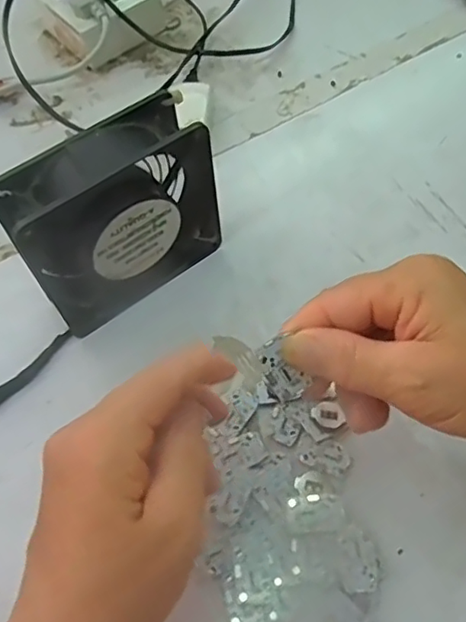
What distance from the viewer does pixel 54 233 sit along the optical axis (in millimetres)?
314

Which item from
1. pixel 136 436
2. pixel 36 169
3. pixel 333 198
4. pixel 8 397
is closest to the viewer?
pixel 136 436

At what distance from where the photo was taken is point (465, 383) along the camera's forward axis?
0.219 metres

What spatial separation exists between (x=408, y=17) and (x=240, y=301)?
1.119 feet

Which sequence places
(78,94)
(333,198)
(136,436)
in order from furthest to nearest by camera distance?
(78,94)
(333,198)
(136,436)

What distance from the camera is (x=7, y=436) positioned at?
0.351 metres

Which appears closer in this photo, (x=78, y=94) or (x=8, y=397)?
(x=8, y=397)

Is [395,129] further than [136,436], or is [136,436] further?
[395,129]

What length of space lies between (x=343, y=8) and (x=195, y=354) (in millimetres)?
446

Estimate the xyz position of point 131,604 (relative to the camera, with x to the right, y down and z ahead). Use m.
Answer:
(-0.035, 0.101, 0.209)

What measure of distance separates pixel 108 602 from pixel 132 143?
22.3 centimetres

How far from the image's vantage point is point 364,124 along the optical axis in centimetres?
46.4

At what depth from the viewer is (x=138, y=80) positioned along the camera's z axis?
0.506 meters

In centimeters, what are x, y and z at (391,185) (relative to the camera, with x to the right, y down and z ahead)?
(12.0, -9.6, 43.1)

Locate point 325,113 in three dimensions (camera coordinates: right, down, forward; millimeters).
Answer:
(77, -166, 471)

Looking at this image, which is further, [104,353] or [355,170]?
[355,170]

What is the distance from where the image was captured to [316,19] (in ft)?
1.751

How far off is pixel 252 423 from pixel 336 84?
1.013ft

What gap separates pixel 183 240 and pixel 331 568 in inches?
8.34

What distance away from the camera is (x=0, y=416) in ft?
1.171

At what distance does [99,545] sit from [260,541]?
123mm

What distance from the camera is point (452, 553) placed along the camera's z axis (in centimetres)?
30.9

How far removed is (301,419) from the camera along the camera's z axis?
34.2cm
